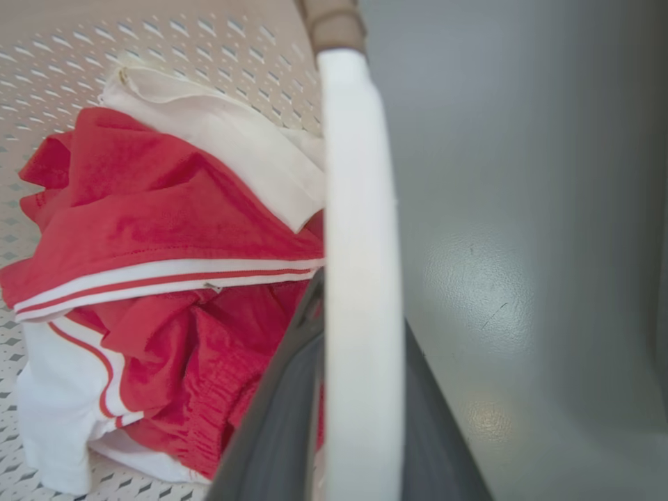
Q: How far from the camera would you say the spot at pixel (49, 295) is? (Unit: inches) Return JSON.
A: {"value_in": 5.8}
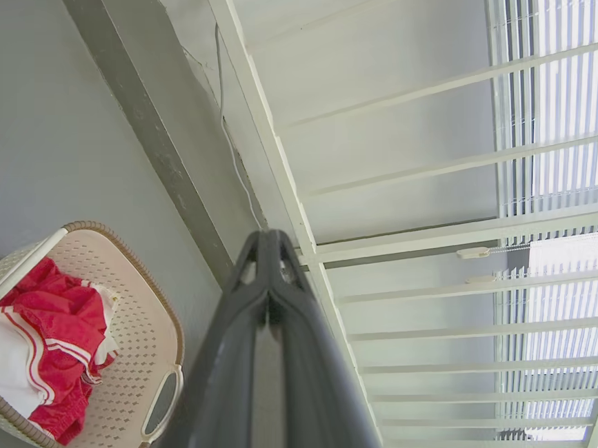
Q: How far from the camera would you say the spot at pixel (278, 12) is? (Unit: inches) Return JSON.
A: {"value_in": 31.1}
